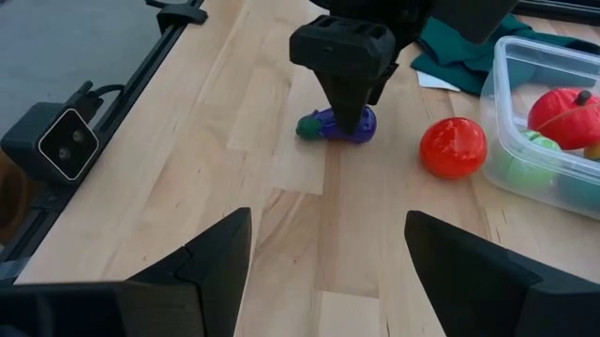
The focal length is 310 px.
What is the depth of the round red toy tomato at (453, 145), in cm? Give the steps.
Real size ≈ 5.4 cm
Edge pixels: (453, 117), (453, 179)
Apparent size = 179 − 117 = 62 px
Depth = focal length × real size ÷ apparent size = 310 × 5.4 ÷ 62 = 27.0 cm
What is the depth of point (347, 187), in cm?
26.6
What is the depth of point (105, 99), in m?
0.306
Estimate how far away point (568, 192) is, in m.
0.249
